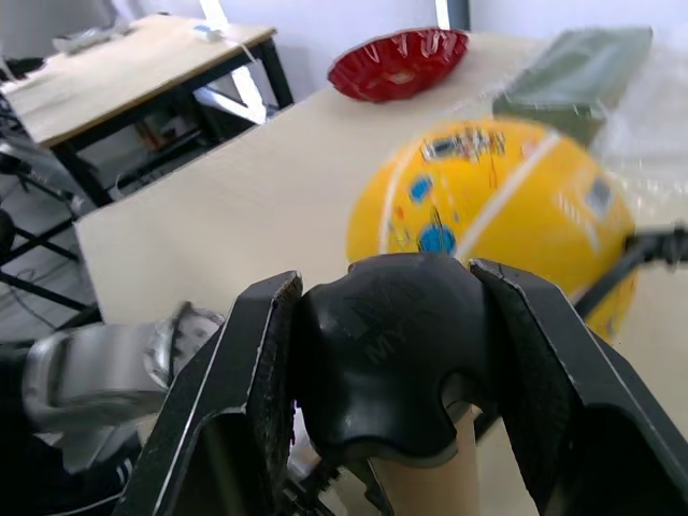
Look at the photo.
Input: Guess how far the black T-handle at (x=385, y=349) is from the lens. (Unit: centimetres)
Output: 7.1 centimeters
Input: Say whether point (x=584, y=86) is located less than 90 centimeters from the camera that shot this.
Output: yes
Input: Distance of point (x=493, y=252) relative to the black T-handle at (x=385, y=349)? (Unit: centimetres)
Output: 15.2 centimeters
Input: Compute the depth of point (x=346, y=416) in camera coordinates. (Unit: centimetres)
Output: 6.8 centimeters
